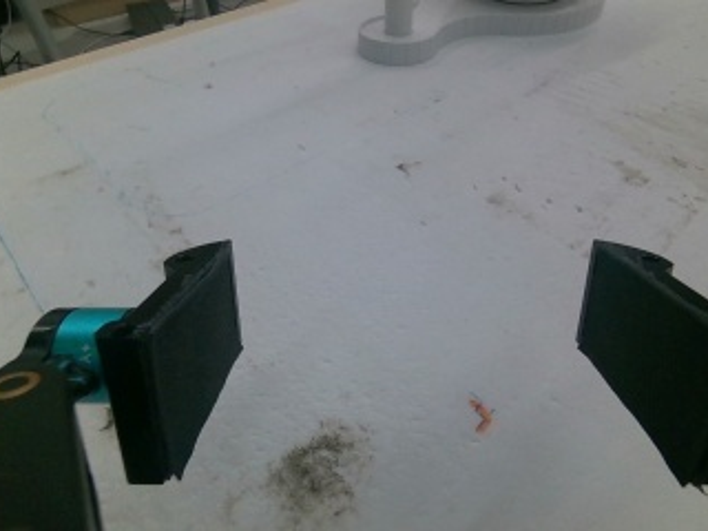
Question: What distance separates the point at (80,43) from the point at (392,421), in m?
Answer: 2.265 m.

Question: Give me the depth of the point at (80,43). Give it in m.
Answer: 1.911 m.

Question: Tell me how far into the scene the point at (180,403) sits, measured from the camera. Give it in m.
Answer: 0.079 m.

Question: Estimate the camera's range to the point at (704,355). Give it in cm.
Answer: 6.9 cm.

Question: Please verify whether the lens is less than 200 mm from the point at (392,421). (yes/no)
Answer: Yes.

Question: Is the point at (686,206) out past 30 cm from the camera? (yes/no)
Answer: No.

